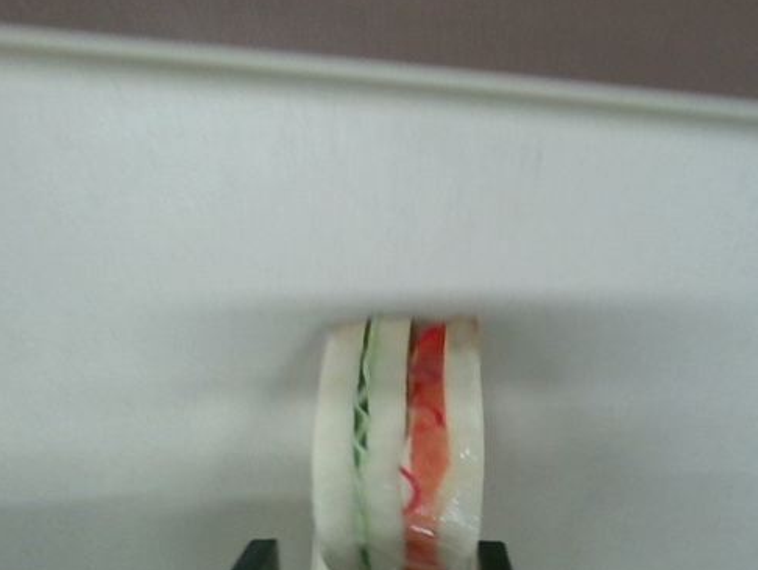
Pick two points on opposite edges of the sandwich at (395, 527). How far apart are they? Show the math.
Actual span ≈ 4.4 cm
Edges: (314, 527), (479, 527)
Span in the image = 479 - 314 = 165 px
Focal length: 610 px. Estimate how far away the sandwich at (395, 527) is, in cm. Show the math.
Distance from the camera = focal length × actual span / span in the image = 610 × 4.4 / 165 = 16.3 cm
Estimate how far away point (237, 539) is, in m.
0.215
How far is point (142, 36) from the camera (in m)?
0.174
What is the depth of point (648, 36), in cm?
19.0
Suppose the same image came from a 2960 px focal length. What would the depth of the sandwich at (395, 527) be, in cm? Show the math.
Distance from the camera = focal length × actual span / span in the image = 2960 × 4.4 / 165 = 78.9 cm
